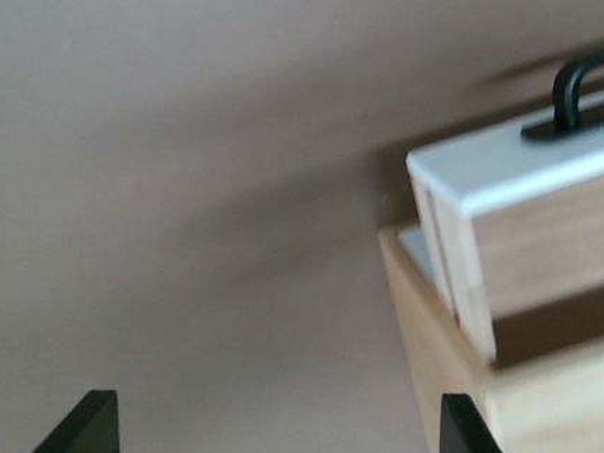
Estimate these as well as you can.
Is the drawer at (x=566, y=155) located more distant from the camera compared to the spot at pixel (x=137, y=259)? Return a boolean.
False
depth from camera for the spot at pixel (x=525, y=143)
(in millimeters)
I'd estimate 286 mm.
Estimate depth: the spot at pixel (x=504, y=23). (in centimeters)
I'd say 40.2 cm.
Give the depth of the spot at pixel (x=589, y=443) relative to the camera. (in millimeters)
It's roughly 287 mm from the lens.
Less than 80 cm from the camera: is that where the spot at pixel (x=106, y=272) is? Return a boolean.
True
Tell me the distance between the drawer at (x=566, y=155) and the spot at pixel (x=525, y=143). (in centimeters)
They're about 3.3 cm apart.
